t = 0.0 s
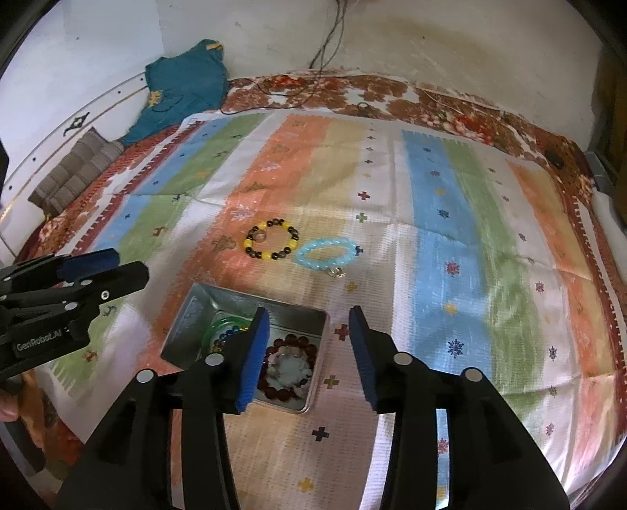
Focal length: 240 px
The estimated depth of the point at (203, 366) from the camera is 0.067 m.
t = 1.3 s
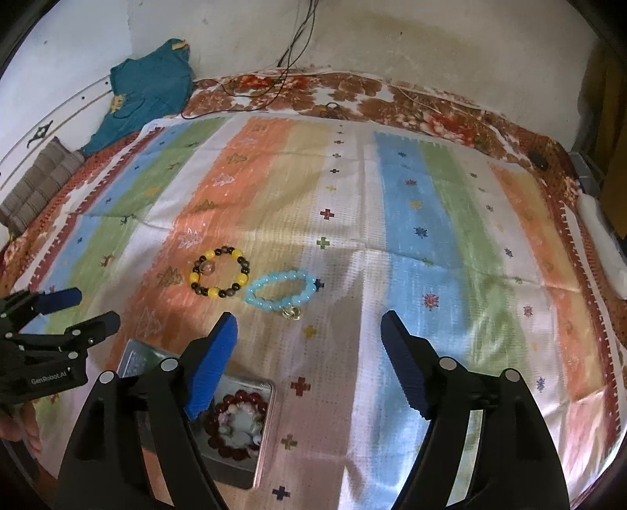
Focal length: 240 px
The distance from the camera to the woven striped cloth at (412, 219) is 0.342 m.
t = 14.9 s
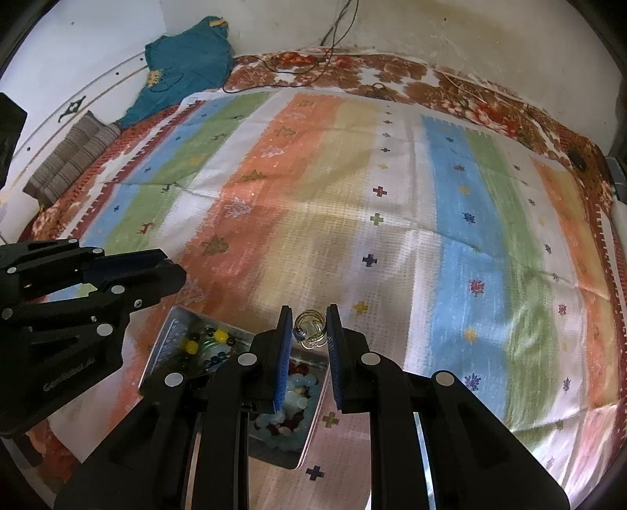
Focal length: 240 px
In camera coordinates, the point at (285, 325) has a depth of 0.102 m.
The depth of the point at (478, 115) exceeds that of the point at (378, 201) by 0.172 m.
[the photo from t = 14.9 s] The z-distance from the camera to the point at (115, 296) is 0.076 m.
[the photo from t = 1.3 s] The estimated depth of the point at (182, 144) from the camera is 0.468 m.
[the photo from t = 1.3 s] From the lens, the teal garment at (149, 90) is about 0.568 m away.
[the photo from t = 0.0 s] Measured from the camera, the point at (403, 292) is 0.276 m away.
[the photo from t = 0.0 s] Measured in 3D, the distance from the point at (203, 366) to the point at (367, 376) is 0.059 m.
